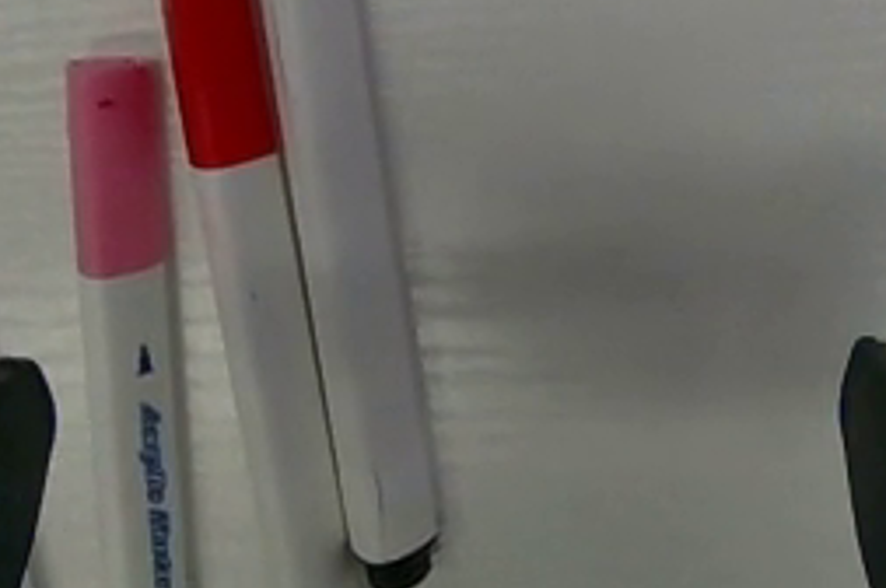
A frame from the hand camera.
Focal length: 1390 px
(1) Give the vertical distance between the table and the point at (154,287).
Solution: about 0.000 meters
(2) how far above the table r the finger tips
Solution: about 0.054 meters
